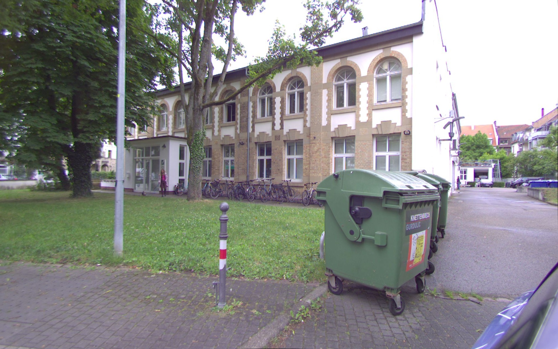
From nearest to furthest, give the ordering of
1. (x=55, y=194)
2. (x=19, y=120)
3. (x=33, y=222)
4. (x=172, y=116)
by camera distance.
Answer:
(x=33, y=222) < (x=19, y=120) < (x=55, y=194) < (x=172, y=116)

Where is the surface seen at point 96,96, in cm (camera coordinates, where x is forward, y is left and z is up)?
(1265, 784, 313)

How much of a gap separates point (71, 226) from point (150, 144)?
14874 mm

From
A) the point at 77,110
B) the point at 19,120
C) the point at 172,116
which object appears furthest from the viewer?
the point at 172,116

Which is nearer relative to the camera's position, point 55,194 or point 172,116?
point 55,194

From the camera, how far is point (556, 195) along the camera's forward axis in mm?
19696

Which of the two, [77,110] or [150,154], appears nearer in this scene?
[77,110]

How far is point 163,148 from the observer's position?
1933cm

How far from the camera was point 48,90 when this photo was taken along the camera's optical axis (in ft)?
42.5

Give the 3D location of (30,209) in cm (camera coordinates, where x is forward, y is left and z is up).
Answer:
(897, 761, -116)

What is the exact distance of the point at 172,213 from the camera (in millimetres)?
8631

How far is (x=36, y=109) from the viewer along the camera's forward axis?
13981 millimetres

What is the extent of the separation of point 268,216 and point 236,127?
11141 millimetres

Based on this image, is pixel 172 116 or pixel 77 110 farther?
pixel 172 116

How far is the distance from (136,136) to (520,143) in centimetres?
9331

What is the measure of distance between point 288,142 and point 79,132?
10.9 m

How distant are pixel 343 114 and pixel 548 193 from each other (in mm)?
17319

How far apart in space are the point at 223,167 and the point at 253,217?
38.6 ft

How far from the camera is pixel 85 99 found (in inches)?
512

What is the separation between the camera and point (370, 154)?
13.6 metres

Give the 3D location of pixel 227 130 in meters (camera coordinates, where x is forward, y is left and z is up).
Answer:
(18.93, 3.14, 2.58)

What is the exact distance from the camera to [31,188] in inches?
809

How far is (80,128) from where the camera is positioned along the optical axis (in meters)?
14.5
